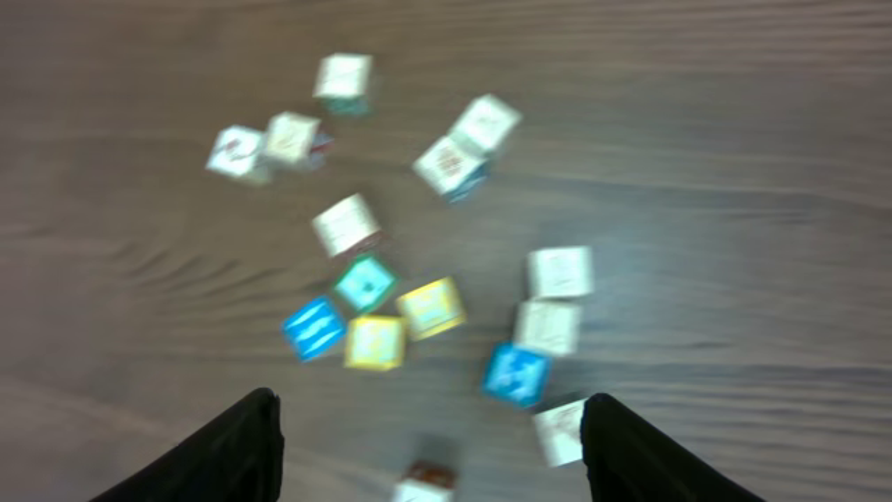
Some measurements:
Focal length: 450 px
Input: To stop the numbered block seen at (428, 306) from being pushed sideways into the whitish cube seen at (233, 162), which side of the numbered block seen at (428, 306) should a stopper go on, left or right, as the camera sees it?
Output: Left.
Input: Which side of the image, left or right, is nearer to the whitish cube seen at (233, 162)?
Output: Left.
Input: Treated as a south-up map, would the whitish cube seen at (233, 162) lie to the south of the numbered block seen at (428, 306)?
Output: Yes.
